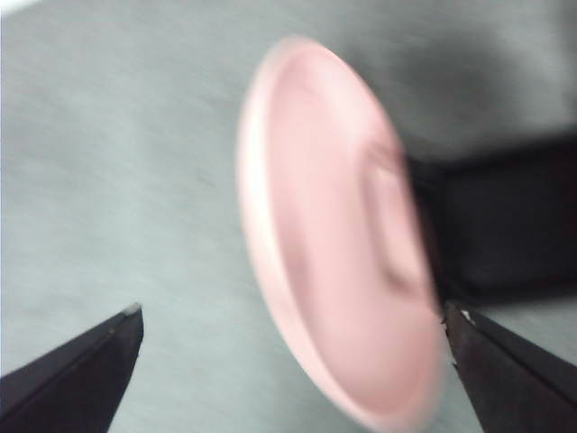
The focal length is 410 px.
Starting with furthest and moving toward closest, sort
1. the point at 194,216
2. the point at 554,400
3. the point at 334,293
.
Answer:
the point at 194,216
the point at 334,293
the point at 554,400

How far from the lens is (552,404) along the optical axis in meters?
0.078

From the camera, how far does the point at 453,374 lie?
29.7cm

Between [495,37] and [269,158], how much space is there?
26.9 centimetres

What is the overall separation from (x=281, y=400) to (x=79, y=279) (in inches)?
9.47

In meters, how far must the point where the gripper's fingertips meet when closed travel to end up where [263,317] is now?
0.235

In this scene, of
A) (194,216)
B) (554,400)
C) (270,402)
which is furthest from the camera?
(194,216)

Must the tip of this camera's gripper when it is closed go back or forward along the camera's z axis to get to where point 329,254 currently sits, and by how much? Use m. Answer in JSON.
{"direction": "forward", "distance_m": 0.109}

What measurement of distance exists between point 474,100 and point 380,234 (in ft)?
0.490

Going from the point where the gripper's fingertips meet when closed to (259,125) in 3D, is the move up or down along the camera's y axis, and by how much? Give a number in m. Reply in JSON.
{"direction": "up", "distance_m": 0.069}

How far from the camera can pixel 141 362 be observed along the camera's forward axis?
0.377 meters

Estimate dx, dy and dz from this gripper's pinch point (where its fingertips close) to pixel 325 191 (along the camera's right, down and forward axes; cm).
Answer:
(1.7, -4.5, 11.9)

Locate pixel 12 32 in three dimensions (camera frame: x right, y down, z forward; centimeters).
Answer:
(-36.8, -23.9, 53.0)

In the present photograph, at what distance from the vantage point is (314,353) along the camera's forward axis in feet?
0.570

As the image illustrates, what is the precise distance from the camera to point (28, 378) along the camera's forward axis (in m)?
0.083

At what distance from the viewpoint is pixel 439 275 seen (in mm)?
294

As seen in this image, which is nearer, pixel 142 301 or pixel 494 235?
pixel 494 235

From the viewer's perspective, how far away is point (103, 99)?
18.07 inches

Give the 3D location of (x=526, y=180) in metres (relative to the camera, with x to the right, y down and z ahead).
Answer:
(0.170, -0.027, 0.304)

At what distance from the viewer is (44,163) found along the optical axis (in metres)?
0.466

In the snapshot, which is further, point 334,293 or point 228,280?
point 228,280

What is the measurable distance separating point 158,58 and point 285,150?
31.5cm

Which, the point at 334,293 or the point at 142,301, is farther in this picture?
the point at 142,301

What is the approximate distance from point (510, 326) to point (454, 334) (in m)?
0.213

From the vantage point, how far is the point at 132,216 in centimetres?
41.4

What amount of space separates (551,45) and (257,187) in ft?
0.971

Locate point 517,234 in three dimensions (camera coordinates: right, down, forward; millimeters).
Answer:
(161, 13, 299)
